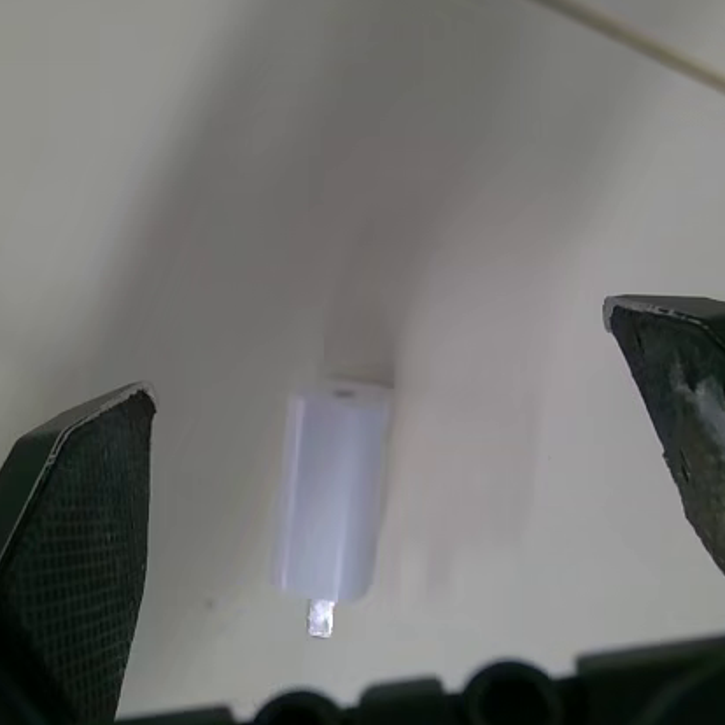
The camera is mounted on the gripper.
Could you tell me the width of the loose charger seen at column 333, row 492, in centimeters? My estimate is 2.6 cm.
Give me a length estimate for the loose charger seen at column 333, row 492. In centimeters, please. I make the loose charger seen at column 333, row 492 about 6.6 cm.
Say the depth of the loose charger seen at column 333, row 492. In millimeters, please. The camera is 165 mm from the loose charger seen at column 333, row 492.
